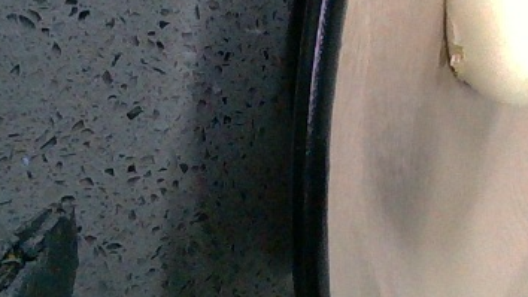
What's the remaining forward stroke to the large round beige-tan plate near 407,173, in centimeters?
about 5.3 centimeters
Estimate how far the large round beige-tan plate near 407,173 sits to the left or right of the gripper tips. (in centimeters)
right 3.3 centimeters
